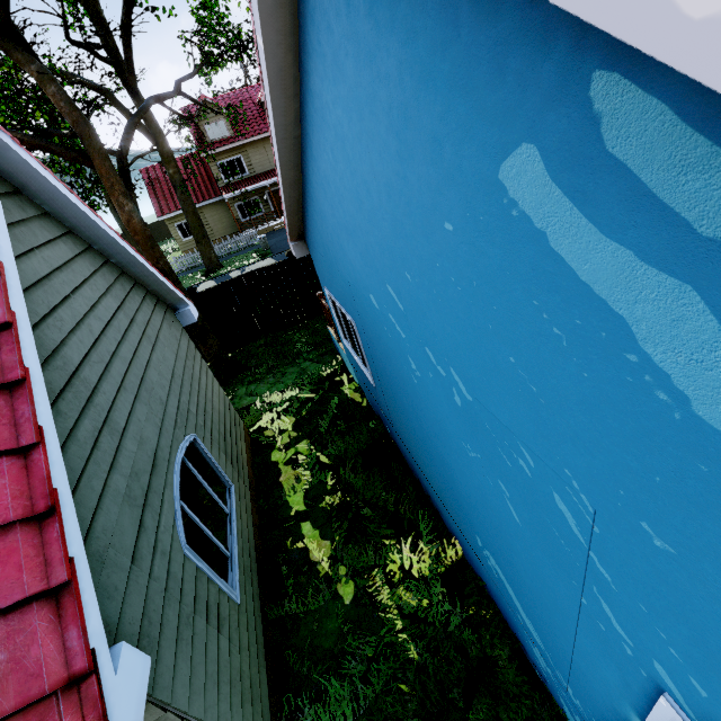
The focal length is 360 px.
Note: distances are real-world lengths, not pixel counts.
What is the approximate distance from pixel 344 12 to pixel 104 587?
407cm

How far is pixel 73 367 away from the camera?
3.37 m

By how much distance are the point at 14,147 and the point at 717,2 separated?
196 inches

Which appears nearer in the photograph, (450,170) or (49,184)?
(450,170)

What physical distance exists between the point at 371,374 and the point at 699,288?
568 centimetres

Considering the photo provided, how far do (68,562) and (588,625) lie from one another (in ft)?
10.5

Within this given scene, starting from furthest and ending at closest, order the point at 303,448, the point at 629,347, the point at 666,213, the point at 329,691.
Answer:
the point at 303,448, the point at 329,691, the point at 629,347, the point at 666,213

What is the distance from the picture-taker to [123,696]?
2.05m

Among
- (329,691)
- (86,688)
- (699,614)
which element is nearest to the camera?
(699,614)

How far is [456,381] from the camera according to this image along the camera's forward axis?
8.98ft

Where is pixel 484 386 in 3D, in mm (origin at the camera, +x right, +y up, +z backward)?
(798, -170, -2311)

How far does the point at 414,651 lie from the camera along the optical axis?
4566 mm

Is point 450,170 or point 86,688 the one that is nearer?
point 450,170

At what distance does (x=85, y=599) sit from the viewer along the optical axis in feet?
6.82

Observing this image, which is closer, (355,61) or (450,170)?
(450,170)

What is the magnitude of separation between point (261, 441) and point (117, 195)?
6760mm

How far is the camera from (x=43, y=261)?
3.62m

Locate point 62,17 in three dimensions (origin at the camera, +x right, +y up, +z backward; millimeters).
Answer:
(-12024, 13842, -14547)

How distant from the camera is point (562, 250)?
1270 millimetres

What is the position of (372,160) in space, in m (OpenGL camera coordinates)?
(0.08, 1.40, -2.52)

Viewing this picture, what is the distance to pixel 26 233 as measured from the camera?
3.55 m

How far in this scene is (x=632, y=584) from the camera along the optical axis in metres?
1.69

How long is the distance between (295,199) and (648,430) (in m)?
5.72
